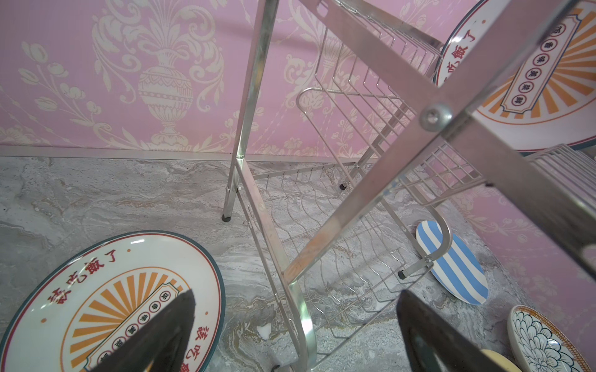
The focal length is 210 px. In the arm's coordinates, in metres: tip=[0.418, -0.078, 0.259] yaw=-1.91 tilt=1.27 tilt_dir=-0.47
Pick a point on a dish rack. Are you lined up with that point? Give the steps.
Dish rack: pixel (332, 235)
Going straight down, the gripper lands at: (222, 363)
Offset right in the image ≈ 0.036 m
Offset up in the image ≈ 0.050 m
Image right, in the arm's axes = (cos(yaw), sin(yaw)) = (cos(-1.91), sin(-1.91)) = (-0.333, -0.943)
Image up, in the arm's axes = (-sin(yaw), cos(yaw)) = (0.943, -0.333)
Move = offset right * image right + offset up * image up = 0.036 * (-0.333, -0.943) + 0.050 * (0.943, -0.333) = (0.035, -0.051) m
Target = tip + move = (0.418, -0.078) + (0.035, -0.051) = (0.453, -0.129) m
Distance to move = sqrt(0.035^2 + (-0.051)^2) = 0.062 m
Lined up (within 0.02 m)? 0.062 >= 0.02, so no
